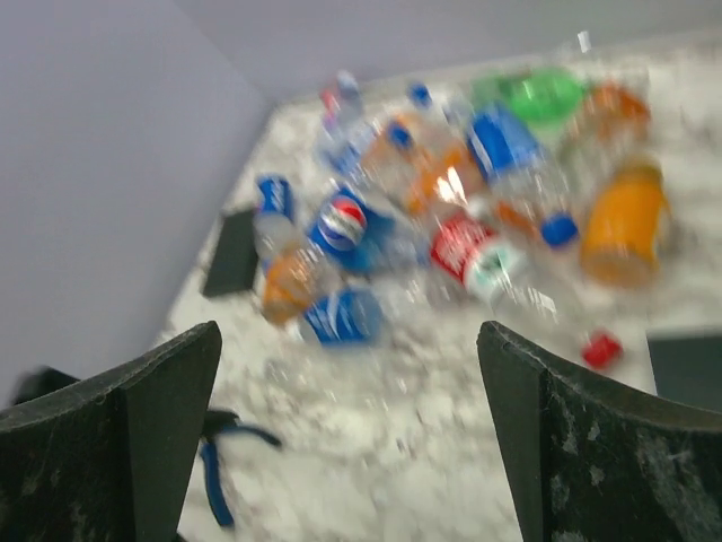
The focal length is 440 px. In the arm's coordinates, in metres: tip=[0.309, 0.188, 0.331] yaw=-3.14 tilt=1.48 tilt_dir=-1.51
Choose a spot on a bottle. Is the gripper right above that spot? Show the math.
Bottle: pixel (469, 251)
Where the gripper would land: (550, 474)
Error right in the picture: about -0.015 m
Error up in the picture: about 0.189 m
Picture right, in the arm's axes = (cos(yaw), sin(yaw)) = (cos(-3.14), sin(-3.14)) = (-1.000, -0.002)
Picture up, in the arm's axes = (-sin(yaw), cos(yaw)) = (0.002, -1.000)
Move = error right * picture right + error up * picture up = -0.015 * (-1.000, -0.002) + 0.189 * (0.002, -1.000) = (0.015, -0.189) m
New position = tip + move = (0.309, 0.188) + (0.015, -0.189) = (0.324, -0.001) m
Length of the move = sqrt(0.015^2 + (-0.189)^2) = 0.190 m
Lined up (within 0.02 m)? 0.190 >= 0.02, so no
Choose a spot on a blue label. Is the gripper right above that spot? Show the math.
Blue label: pixel (502, 146)
Where the gripper would land: (550, 474)
Error right in the picture: about 0.041 m (as if seen from straight overhead; perspective puts the point's pixel left of the landing spot)
Error up in the picture: about 0.289 m
Picture right, in the arm's axes = (cos(yaw), sin(yaw)) = (cos(-3.14), sin(-3.14)) = (-1.000, -0.002)
Picture up, in the arm's axes = (-sin(yaw), cos(yaw)) = (0.002, -1.000)
Move = error right * picture right + error up * picture up = 0.041 * (-1.000, -0.002) + 0.289 * (0.002, -1.000) = (-0.040, -0.289) m
New position = tip + move = (0.309, 0.188) + (-0.040, -0.289) = (0.269, -0.101) m
Length of the move = sqrt((-0.040)^2 + (-0.289)^2) = 0.292 m
Lined up (within 0.02 m)? 0.292 >= 0.02, so no
